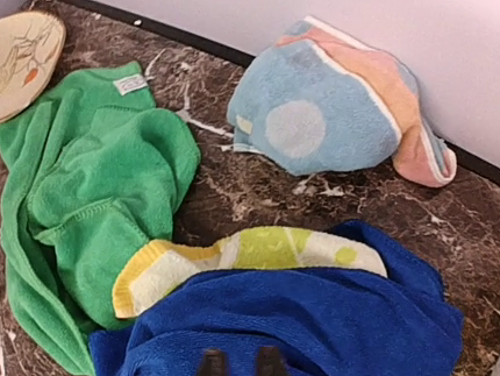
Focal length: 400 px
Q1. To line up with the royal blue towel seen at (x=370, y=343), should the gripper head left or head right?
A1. right

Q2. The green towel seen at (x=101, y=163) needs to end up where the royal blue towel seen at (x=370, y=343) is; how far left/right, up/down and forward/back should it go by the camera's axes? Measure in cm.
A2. right by 19.5, down by 11.0 and back by 10.0

